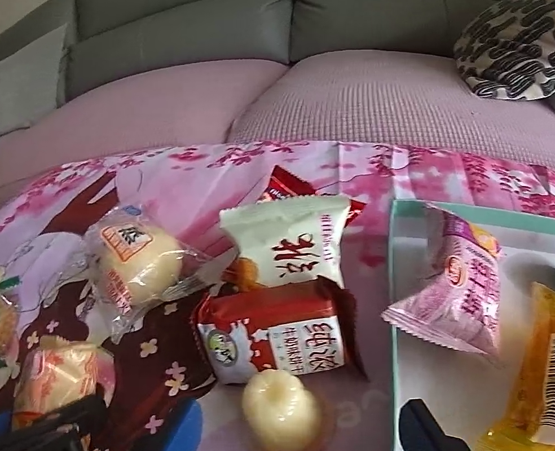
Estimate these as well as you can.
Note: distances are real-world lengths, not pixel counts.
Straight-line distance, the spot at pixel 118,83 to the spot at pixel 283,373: 100.7 cm.
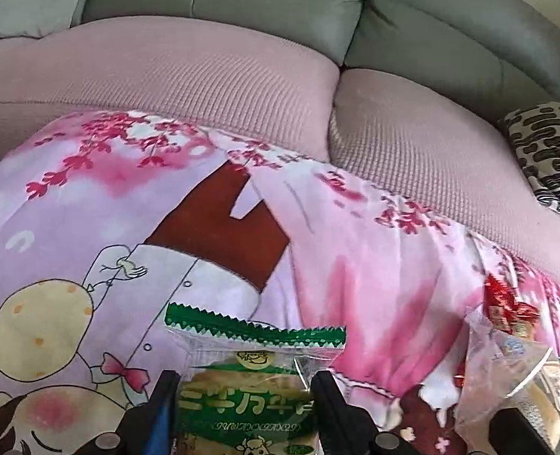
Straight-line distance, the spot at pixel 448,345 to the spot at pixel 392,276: 6.8 cm.
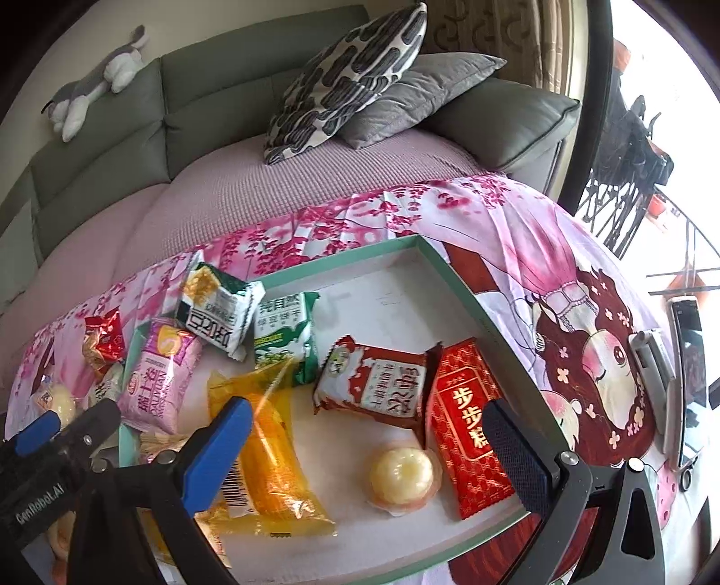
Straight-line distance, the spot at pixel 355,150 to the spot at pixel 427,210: 22.0 cm.
